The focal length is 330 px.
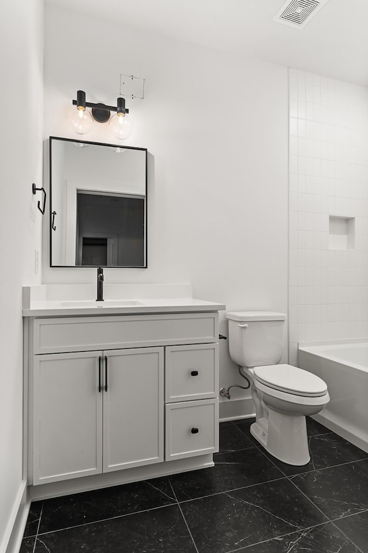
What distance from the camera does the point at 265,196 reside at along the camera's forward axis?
2.45 metres

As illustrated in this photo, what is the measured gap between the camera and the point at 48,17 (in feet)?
6.45

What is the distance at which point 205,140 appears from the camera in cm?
230

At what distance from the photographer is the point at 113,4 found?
1955 millimetres

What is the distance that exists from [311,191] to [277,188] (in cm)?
32

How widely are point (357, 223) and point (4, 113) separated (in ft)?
8.71

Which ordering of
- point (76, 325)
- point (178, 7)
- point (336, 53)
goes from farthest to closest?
point (336, 53) > point (178, 7) > point (76, 325)

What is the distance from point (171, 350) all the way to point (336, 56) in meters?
2.46

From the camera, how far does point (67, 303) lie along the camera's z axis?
1828 mm

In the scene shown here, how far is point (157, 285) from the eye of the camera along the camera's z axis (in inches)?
84.1

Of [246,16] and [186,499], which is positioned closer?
[186,499]

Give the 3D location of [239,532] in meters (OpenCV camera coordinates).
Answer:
(0.22, 1.00, 1.28)

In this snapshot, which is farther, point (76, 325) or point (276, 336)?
point (276, 336)

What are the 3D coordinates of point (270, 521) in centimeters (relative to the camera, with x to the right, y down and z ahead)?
(36, 100, 134)

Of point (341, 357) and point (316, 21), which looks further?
point (341, 357)

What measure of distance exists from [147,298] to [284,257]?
3.70ft

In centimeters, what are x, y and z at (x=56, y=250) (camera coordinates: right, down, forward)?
(-77, -16, 197)

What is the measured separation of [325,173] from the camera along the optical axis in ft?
8.65

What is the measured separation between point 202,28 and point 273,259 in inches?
64.6

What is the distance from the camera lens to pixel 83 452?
1456mm

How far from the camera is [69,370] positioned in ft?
4.76

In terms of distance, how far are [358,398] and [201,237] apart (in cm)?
141

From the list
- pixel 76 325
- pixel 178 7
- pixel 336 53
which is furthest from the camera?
pixel 336 53
